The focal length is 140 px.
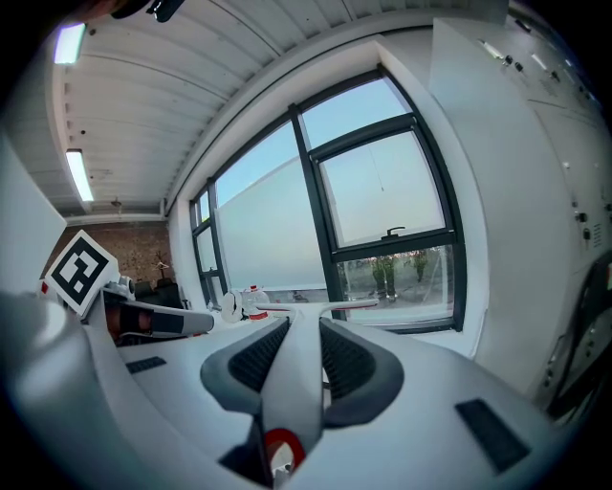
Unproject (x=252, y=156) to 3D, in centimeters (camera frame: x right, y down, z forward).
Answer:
(-64.5, -114.7, 159.5)

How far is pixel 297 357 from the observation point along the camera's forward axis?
0.266ft

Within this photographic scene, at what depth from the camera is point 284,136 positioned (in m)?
1.323

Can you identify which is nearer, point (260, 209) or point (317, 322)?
point (317, 322)

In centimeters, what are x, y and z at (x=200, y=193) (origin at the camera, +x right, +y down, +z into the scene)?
(-203.9, -105.4, 239.4)

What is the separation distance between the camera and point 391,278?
95.0 cm

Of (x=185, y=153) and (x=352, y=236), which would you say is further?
(x=185, y=153)

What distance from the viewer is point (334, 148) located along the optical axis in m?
0.971

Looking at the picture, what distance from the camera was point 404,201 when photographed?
0.863 m

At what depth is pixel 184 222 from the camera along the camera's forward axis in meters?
2.481

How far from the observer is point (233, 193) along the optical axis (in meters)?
1.833

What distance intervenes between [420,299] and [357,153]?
1.200 m

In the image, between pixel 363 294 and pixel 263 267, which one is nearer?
pixel 363 294

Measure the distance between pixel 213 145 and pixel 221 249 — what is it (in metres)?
1.454

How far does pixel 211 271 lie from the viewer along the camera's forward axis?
2.295m

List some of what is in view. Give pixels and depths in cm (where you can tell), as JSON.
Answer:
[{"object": "handle", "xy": [298, 368], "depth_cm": 7.2}, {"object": "blade", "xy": [314, 313]}]

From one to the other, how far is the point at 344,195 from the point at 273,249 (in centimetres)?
85.8

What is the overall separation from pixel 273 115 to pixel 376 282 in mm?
1907
